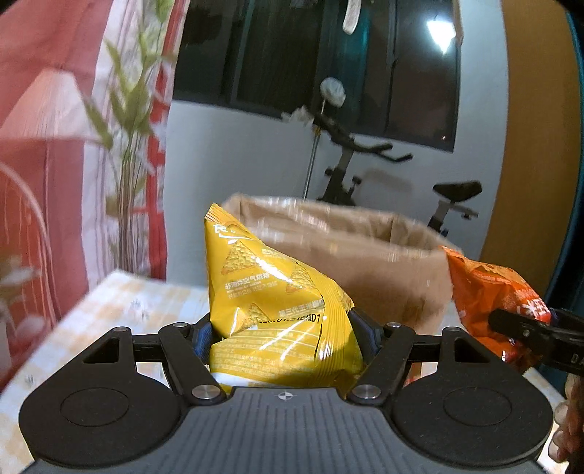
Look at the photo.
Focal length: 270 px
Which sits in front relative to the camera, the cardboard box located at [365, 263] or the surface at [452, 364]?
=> Going with the surface at [452, 364].
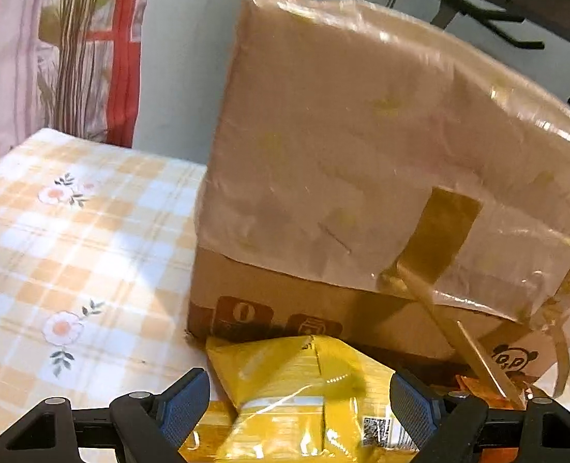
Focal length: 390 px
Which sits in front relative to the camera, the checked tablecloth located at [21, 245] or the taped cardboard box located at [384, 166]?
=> Going with the taped cardboard box.
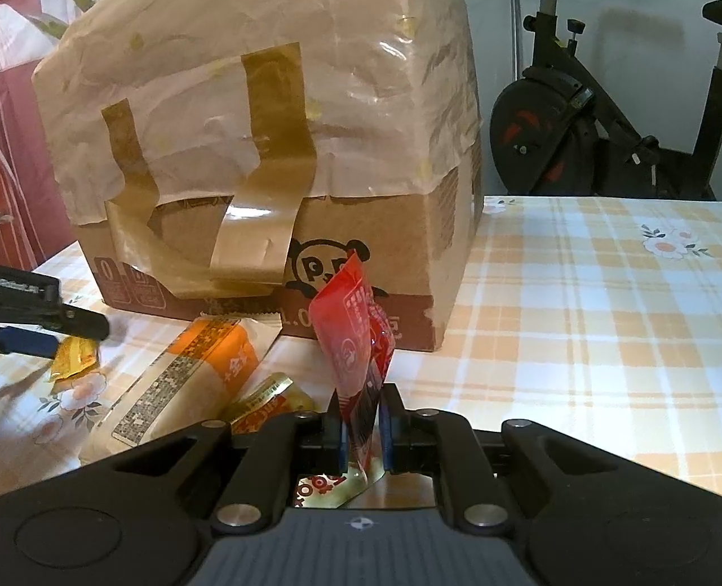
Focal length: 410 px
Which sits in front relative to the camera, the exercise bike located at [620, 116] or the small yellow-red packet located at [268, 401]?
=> Going with the small yellow-red packet.
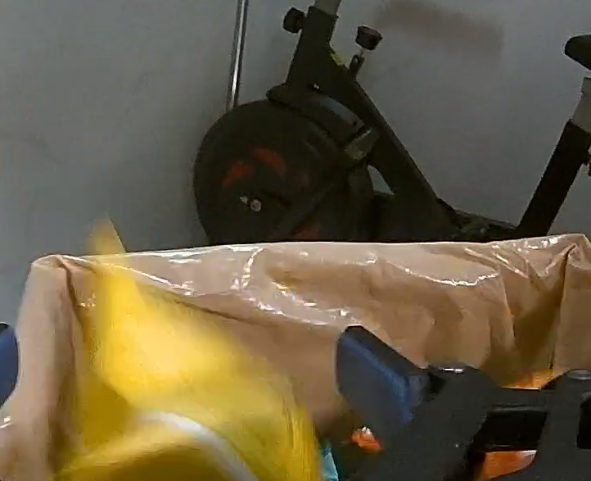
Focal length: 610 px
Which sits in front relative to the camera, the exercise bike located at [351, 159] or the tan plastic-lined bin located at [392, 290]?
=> Going with the tan plastic-lined bin.
